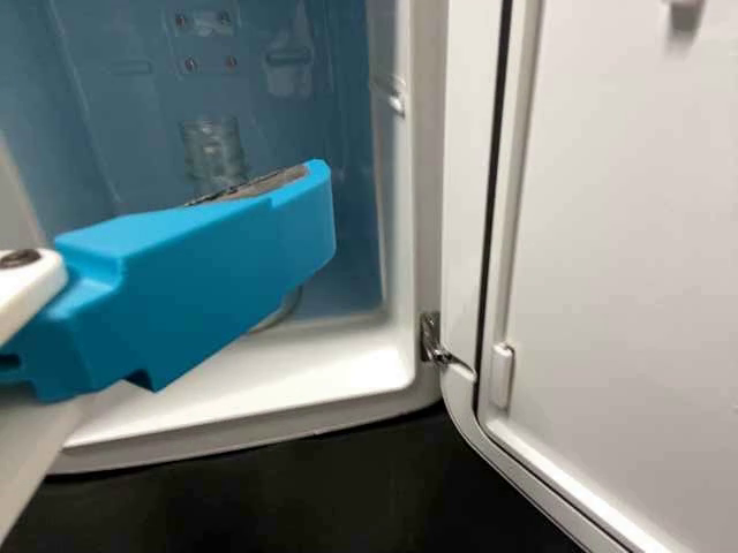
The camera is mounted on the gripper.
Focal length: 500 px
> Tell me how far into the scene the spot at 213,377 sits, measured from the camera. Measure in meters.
From the lens, the spot at 213,377 is about 0.339 meters away.
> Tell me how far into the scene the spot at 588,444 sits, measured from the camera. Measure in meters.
From the lens, the spot at 588,444 is about 0.220 meters away.
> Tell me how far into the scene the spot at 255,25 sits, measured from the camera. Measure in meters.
From the lens, the spot at 255,25 is about 0.397 meters away.
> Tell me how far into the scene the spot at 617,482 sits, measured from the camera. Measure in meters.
From the lens, the spot at 617,482 is about 0.212 meters away.
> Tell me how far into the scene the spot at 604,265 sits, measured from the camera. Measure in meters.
From the lens, the spot at 604,265 is about 0.186 meters away.
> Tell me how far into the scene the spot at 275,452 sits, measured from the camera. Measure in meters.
From the lens, the spot at 275,452 is about 0.311 meters away.
